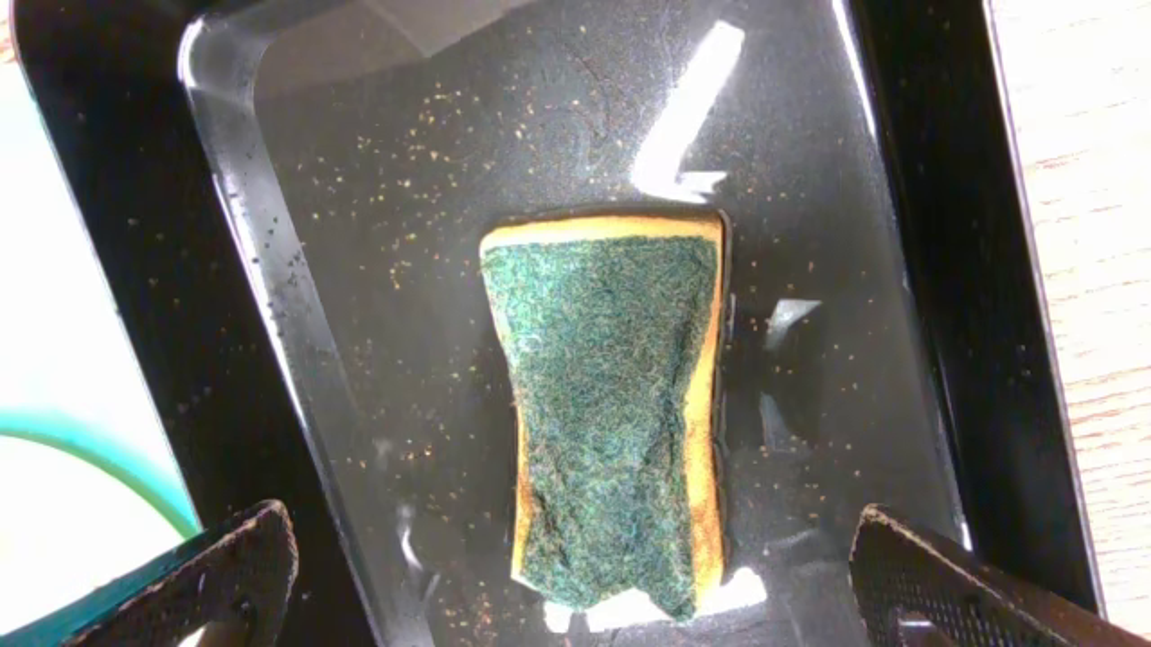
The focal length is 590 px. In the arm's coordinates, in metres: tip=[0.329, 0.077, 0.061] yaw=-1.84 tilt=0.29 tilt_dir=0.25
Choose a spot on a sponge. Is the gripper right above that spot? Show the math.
Sponge: at (605, 281)
Where the gripper would land: (595, 447)
Error right in the image ≈ 0.002 m
Error up in the image ≈ 0.038 m
Image right, in the arm's axes = (cos(yaw), sin(yaw)) = (cos(-1.84), sin(-1.84)) = (-0.266, -0.964)
Image up, in the arm's axes = (-sin(yaw), cos(yaw)) = (0.964, -0.266)
Move = error right × image right + error up × image up = 0.002 × (-0.266, -0.964) + 0.038 × (0.964, -0.266) = (0.036, -0.012) m
Target = tip + move = (0.329, 0.077) + (0.036, -0.012) = (0.365, 0.065) m
Distance to move = √(0.036² + (-0.012)²) = 0.038 m
Lined up (within 0.02 m)? 0.038 ≥ 0.02, so no
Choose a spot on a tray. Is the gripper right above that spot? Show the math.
Tray: at (301, 141)
Where the gripper would land: (595, 447)
Error right in the image ≈ -0.085 m
Error up in the image ≈ 0.072 m
Image right, in the arm's axes = (cos(yaw), sin(yaw)) = (cos(-1.84), sin(-1.84)) = (-0.266, -0.964)
Image up, in the arm's axes = (-sin(yaw), cos(yaw)) = (0.964, -0.266)
Move = error right × image right + error up × image up = -0.085 × (-0.266, -0.964) + 0.072 × (0.964, -0.266) = (0.092, 0.063) m
Target = tip + move = (0.329, 0.077) + (0.092, 0.063) = (0.421, 0.140) m
Distance to move = √(0.092² + 0.063²) = 0.112 m
Lined up (within 0.02 m)? 0.112 ≥ 0.02, so no
